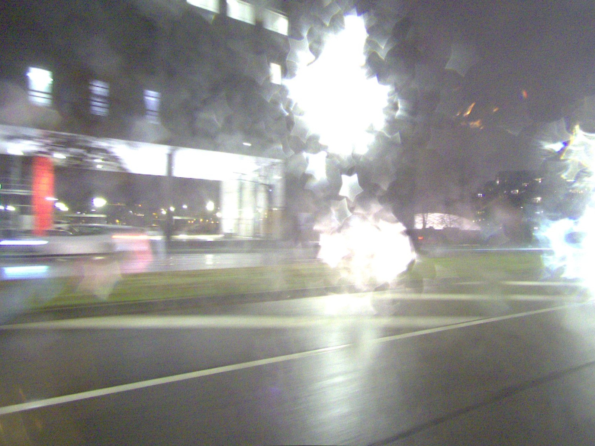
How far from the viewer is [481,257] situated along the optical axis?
1493cm

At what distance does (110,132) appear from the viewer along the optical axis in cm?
1929

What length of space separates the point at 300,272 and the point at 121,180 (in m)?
16.0

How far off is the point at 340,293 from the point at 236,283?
2.20m

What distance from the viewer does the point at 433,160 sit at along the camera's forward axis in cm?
2792

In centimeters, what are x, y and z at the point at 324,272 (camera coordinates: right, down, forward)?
(71, 125, 948)

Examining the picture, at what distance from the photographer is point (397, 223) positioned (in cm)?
3900

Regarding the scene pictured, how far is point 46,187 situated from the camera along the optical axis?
33.6m

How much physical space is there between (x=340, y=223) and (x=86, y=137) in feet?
72.7

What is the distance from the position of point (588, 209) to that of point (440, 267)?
50726mm

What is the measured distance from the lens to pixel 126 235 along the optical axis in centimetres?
1655

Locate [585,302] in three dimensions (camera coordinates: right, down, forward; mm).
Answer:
(6046, 1603, 7458)

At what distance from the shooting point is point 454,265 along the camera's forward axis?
37.7ft

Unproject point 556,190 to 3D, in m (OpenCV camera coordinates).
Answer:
(31.91, -3.79, 44.02)

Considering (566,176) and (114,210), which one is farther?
(566,176)

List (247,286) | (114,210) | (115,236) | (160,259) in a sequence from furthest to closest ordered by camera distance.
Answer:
(114,210)
(115,236)
(160,259)
(247,286)

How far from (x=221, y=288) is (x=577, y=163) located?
169 ft

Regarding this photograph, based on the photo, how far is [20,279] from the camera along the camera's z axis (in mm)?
7657

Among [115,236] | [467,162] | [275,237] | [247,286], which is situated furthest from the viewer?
[467,162]

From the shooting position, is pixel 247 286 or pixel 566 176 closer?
pixel 247 286

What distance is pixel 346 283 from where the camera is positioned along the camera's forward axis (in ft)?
26.9

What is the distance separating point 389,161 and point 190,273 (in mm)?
32444
